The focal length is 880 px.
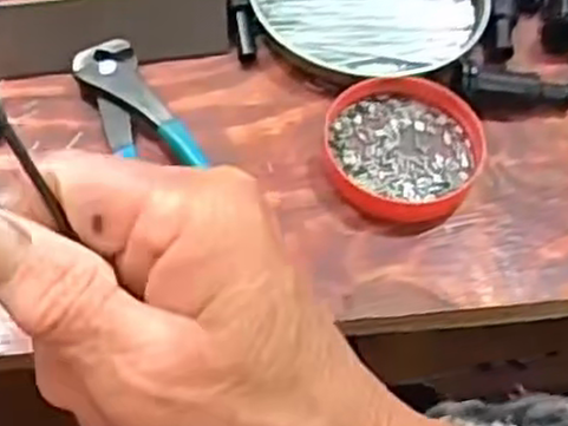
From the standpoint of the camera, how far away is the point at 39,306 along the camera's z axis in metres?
0.20

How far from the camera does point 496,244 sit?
1.454 feet

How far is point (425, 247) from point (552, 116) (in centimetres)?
12.0

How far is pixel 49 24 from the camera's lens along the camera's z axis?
1.593ft

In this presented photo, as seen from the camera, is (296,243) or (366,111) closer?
(296,243)

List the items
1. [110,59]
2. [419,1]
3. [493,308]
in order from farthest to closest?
1. [419,1]
2. [110,59]
3. [493,308]

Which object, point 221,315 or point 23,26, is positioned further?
point 23,26

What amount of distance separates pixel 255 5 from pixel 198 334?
33.7cm

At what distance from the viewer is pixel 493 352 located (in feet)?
4.26

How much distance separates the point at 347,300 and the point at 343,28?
0.17 meters

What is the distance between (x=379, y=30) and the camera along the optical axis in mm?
516

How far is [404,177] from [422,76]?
71 millimetres

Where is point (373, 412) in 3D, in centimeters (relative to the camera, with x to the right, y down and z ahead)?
(2.2, 4.8, 20.8)

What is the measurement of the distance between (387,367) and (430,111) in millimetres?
937

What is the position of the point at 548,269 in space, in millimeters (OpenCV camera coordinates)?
(132, 29, 440)

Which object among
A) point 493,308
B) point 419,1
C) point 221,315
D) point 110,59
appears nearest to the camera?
point 221,315

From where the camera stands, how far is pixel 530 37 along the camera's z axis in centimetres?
53.2

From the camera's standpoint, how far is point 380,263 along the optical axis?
43.0 cm

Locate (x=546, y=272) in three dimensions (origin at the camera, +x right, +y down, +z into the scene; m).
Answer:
(0.130, 0.030, 0.439)

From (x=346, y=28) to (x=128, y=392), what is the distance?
0.36 meters

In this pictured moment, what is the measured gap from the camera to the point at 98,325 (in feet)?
0.63

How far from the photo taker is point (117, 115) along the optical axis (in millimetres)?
460

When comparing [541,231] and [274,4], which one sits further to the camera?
[274,4]
